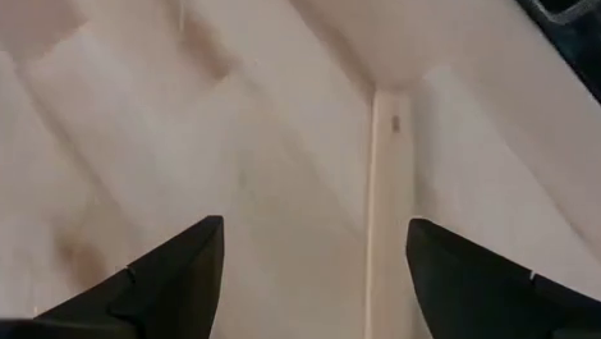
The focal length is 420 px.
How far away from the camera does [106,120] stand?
19.8 centimetres

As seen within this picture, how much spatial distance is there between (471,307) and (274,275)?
12.8cm

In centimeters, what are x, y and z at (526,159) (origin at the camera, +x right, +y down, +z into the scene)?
(11.3, -0.5, 21.1)

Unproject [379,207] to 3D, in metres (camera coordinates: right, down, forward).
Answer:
(0.037, 0.018, 0.201)

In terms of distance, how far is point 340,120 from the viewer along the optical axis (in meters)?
0.206

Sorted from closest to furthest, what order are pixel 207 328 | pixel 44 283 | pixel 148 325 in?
pixel 148 325 → pixel 207 328 → pixel 44 283

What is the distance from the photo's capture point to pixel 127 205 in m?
0.195

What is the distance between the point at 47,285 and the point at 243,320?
0.094 m

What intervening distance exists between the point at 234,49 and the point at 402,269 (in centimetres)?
13.4

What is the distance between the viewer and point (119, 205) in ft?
0.638

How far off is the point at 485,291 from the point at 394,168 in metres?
0.130

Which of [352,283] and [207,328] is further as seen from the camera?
[352,283]

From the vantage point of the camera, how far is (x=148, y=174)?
0.646ft

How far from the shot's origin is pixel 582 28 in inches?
8.06

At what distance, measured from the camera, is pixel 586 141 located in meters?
0.215

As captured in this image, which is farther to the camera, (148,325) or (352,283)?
(352,283)

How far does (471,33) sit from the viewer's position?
216 mm

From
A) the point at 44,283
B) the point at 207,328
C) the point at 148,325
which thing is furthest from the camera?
the point at 44,283

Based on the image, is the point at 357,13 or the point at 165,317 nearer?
the point at 165,317

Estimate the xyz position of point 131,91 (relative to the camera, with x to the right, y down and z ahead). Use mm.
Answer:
(-84, -38, 200)

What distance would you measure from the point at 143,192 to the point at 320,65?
107 mm

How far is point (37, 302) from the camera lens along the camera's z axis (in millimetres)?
187

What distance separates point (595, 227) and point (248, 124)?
0.179 meters
